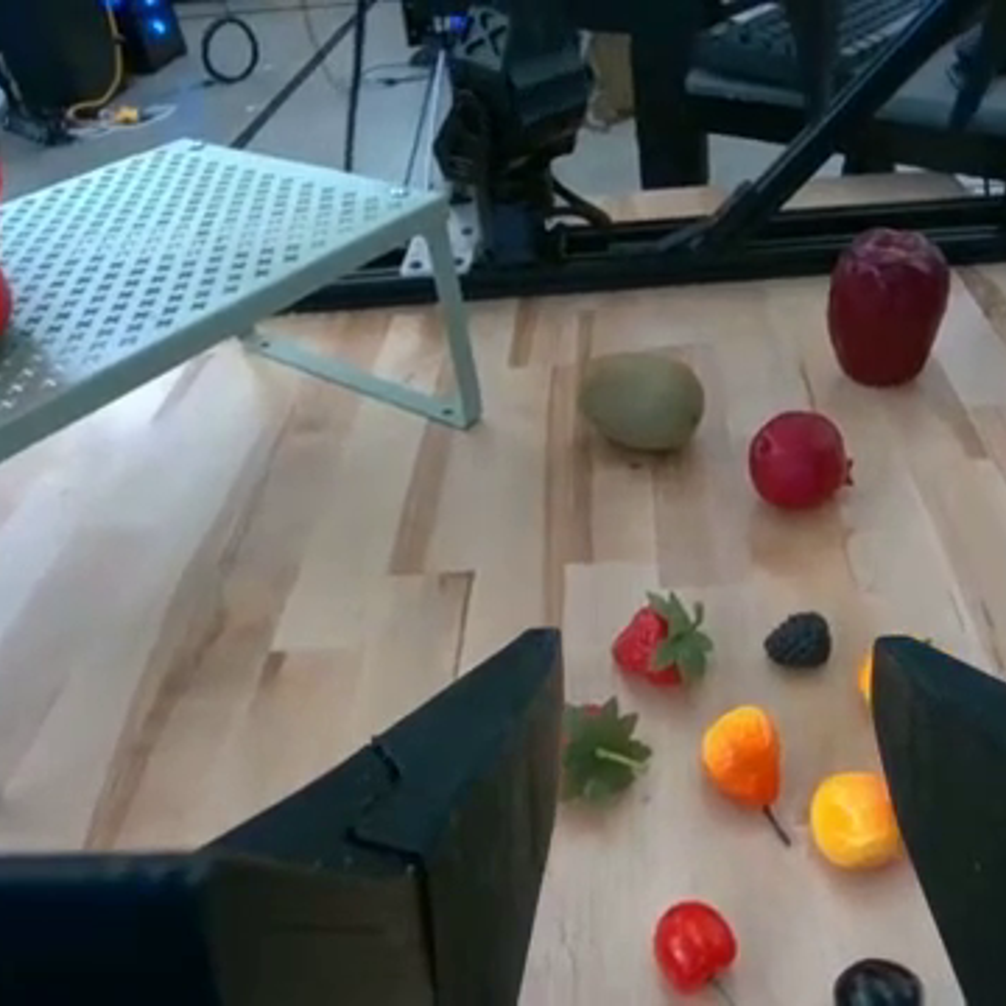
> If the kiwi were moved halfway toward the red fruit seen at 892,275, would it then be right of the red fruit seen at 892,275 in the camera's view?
no
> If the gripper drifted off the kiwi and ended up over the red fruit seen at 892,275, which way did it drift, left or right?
right
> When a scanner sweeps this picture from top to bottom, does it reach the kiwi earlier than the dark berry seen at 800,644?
yes
